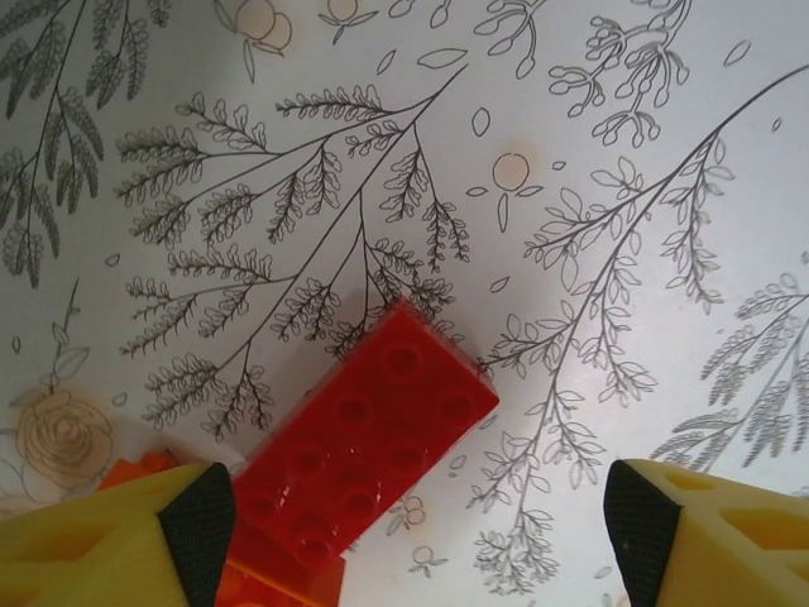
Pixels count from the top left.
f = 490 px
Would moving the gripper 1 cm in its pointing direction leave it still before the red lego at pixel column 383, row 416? Yes.
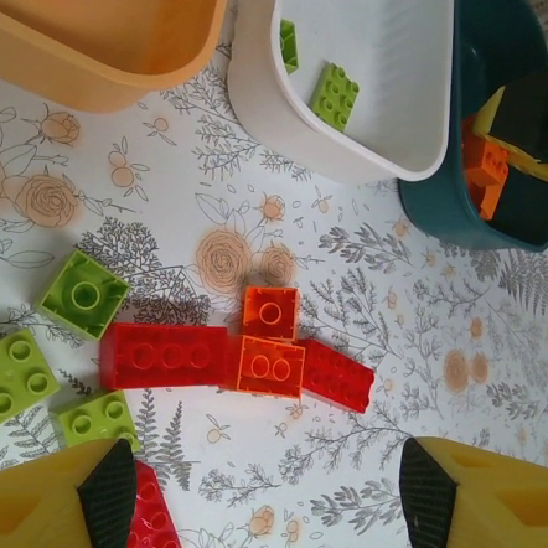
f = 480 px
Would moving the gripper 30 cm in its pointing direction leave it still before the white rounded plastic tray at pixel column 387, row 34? Yes.
